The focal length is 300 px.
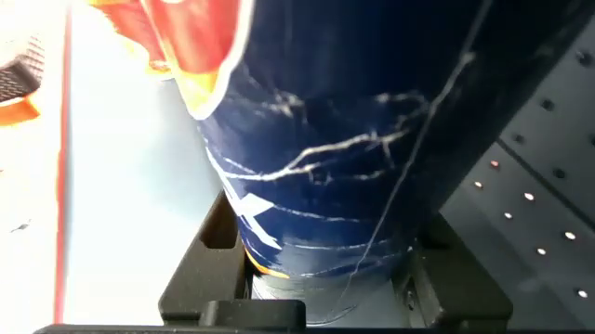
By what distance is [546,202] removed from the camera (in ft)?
0.54

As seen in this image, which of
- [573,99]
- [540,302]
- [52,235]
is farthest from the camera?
[52,235]

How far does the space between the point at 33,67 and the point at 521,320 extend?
0.75 m

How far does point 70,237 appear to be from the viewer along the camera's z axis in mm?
253

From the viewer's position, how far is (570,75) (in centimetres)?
13.0

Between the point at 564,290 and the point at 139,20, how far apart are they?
0.37 m

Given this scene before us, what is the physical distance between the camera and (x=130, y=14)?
0.863 feet

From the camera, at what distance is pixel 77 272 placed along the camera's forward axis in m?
0.23

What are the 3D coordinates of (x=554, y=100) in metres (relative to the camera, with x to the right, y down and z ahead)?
(0.122, -0.031, 0.140)

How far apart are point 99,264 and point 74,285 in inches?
0.80

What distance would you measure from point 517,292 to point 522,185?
0.246 feet

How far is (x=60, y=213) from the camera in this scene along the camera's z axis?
26.5 cm

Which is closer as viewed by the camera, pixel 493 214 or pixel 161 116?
pixel 493 214

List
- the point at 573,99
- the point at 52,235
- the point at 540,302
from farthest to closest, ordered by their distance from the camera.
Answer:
the point at 52,235
the point at 540,302
the point at 573,99

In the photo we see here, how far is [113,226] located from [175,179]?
62 mm

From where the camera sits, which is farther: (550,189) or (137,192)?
(137,192)

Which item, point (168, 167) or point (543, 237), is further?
point (168, 167)

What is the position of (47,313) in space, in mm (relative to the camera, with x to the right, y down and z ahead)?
(-177, 106, 216)

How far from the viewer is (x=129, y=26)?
271mm

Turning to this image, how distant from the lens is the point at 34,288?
8.99 inches

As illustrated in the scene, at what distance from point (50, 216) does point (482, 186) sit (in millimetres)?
345

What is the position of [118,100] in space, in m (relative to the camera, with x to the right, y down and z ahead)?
(-0.204, -0.076, 0.349)

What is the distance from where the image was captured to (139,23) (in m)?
0.27
